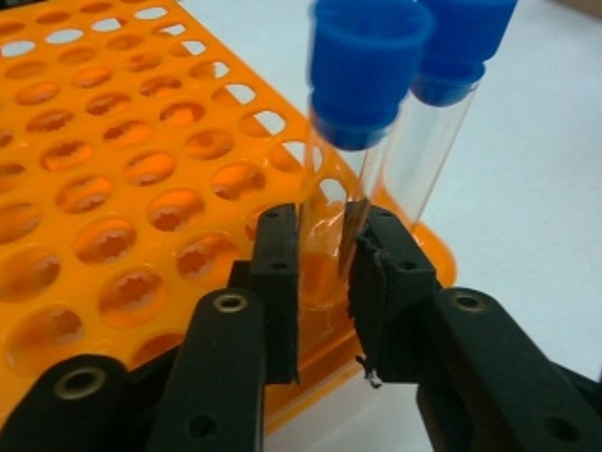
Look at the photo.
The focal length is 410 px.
Tell me how far into the scene the blue-capped tube at <347, 142> sits, measured from the camera. Answer in cm. No need to be exact.
6 centimetres
Say how far the blue-capped tube at <347, 142> is from the surface at <348, 226>. Answer in cm. No need to be exact.
2 centimetres
How far away does the surface at <397, 183> sit from the point where this was shot, in cm? No need to be exact.
9 centimetres
In this picture, how far from the camera is the surface at <260, 240>, in cm? No need to be exact.
9 centimetres
